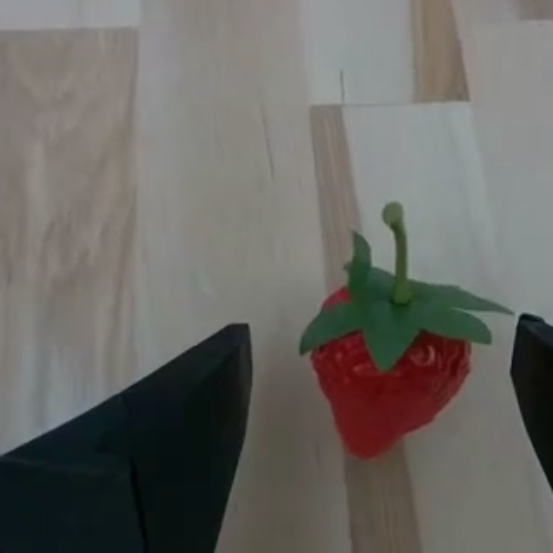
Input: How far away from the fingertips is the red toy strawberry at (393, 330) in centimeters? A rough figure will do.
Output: 1 cm
